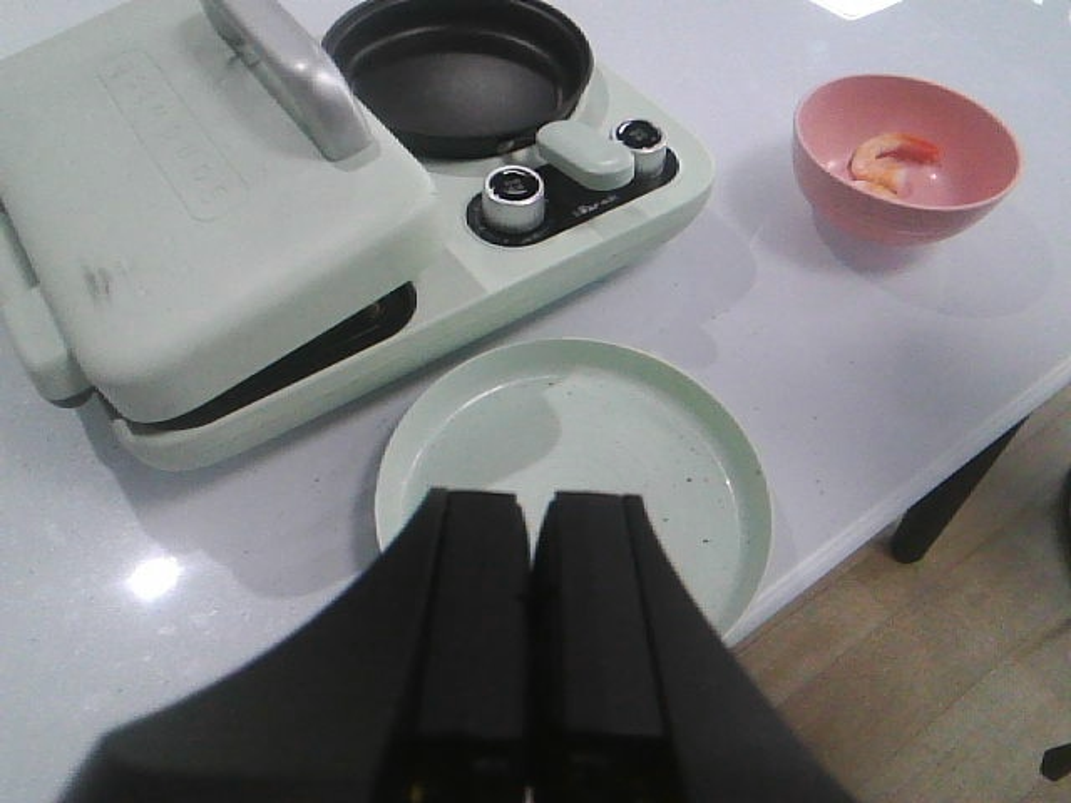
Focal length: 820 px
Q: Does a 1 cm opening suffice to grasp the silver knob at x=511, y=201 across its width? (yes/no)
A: No
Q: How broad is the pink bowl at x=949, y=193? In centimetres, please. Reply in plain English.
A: The width of the pink bowl at x=949, y=193 is 13.3 cm.
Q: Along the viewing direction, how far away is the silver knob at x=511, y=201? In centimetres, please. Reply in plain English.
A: The depth of the silver knob at x=511, y=201 is 41.9 cm.
